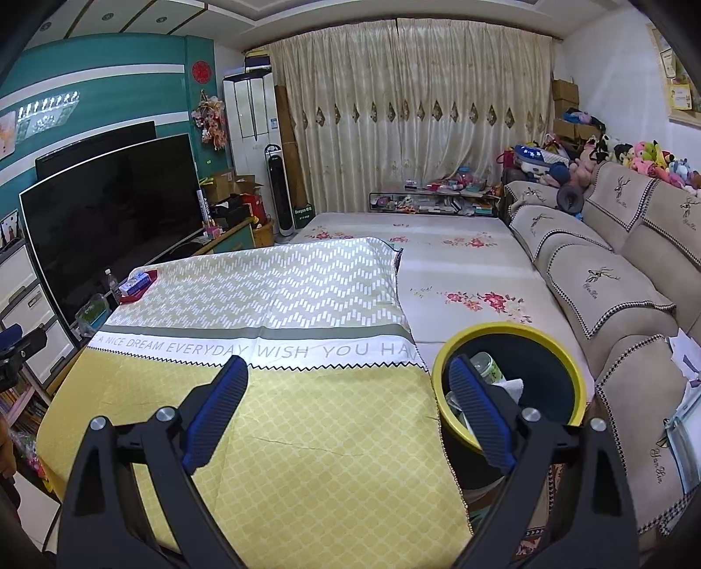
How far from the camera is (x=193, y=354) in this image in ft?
1.111

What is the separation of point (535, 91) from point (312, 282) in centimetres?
310.6

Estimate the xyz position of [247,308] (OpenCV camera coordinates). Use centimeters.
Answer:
(-16.5, 3.5, 42.4)

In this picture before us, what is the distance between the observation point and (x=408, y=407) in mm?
250

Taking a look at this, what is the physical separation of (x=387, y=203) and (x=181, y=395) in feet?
8.637

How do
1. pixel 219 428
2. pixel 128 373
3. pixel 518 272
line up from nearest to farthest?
1. pixel 219 428
2. pixel 128 373
3. pixel 518 272

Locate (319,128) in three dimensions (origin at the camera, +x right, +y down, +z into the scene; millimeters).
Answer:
(-316, -1752, 2604)

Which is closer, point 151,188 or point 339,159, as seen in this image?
point 151,188

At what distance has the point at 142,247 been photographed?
1495mm

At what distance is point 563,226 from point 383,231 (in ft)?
4.534

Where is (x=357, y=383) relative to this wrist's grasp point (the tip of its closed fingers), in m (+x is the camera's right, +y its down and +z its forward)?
(0.010, 0.069, 0.155)

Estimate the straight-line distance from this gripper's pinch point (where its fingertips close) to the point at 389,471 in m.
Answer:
0.146

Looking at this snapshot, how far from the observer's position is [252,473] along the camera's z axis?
0.196m

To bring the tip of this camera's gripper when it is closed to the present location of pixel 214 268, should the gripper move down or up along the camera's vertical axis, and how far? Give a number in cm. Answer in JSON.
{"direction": "up", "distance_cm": 7.8}

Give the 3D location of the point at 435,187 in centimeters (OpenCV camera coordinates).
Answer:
(88.1, -100.1, 248.9)

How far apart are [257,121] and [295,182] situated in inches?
32.40

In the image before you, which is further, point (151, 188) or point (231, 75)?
point (231, 75)

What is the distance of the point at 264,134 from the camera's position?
7.654 ft

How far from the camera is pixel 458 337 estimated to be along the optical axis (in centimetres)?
38.5

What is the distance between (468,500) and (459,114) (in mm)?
2996

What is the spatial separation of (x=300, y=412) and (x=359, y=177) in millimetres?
2918

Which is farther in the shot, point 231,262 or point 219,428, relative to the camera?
point 231,262

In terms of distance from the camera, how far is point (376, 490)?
0.180 metres

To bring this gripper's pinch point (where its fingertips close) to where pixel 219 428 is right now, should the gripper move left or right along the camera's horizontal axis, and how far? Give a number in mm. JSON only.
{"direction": "left", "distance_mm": 48}

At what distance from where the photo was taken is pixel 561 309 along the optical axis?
42.10 inches

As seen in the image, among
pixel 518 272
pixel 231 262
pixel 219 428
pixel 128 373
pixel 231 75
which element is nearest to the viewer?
pixel 219 428

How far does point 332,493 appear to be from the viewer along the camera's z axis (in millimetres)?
180
